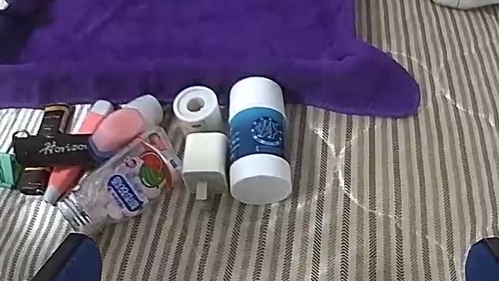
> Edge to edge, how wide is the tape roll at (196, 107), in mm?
I'd estimate 29 mm.
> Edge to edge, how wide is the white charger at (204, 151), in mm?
I'd estimate 26 mm.
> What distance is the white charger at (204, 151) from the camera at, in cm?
Approximately 25.3 cm.
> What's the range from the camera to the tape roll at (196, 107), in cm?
About 27.9 cm from the camera.
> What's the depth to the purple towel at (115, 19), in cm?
It's 37.4 cm away.
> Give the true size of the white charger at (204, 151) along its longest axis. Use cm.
It's 4.1 cm long.
